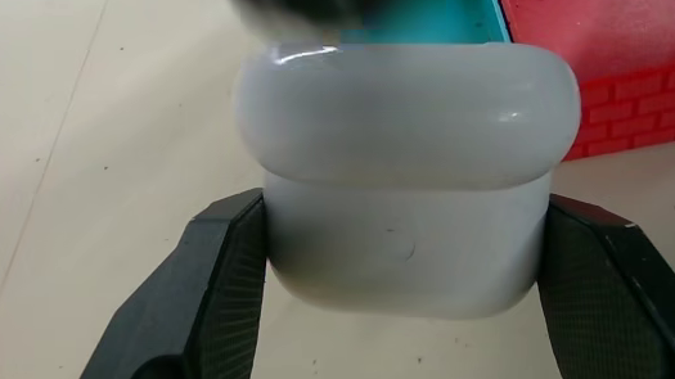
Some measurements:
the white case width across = 2.0 in
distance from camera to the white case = 3.2 in
